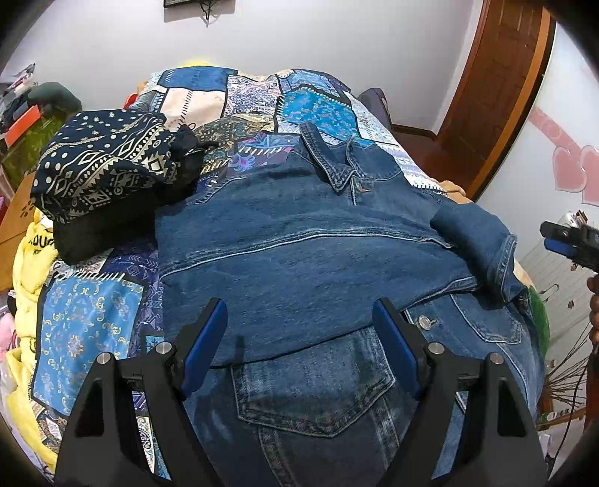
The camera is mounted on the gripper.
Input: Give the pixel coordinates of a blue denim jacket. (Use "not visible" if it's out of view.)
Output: (300,240)
